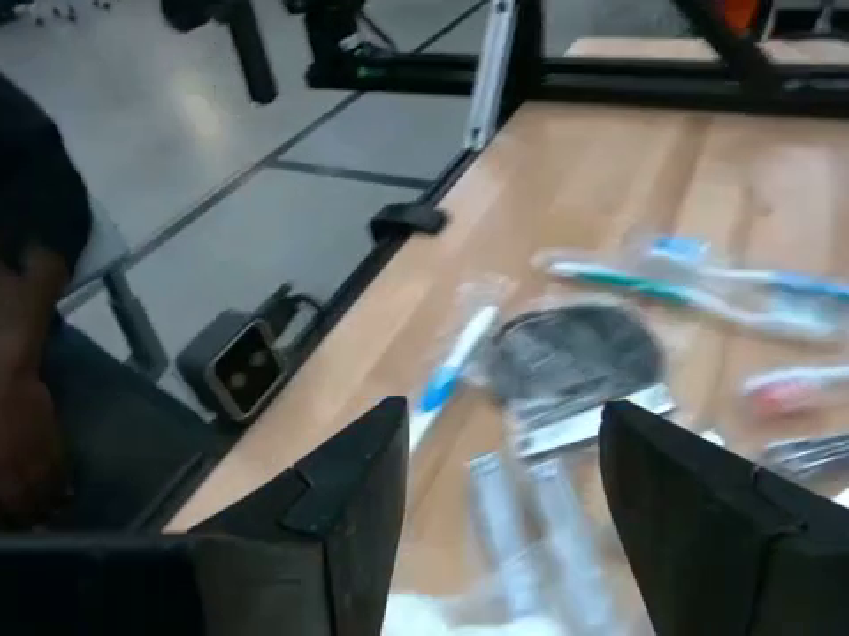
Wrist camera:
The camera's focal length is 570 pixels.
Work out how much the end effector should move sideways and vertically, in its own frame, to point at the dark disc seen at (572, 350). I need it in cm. The alignment correction needed for the dark disc seen at (572, 350) in the gripper frame is 5.8 centimetres to the right and 6.8 centimetres down.
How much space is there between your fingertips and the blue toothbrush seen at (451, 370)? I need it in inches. My estimate: 8.2 inches.
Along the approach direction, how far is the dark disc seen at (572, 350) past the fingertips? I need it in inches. 7.4 inches.
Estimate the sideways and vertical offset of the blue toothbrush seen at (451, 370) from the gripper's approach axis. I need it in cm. The gripper should go 0.7 centimetres to the left and 8.2 centimetres down.
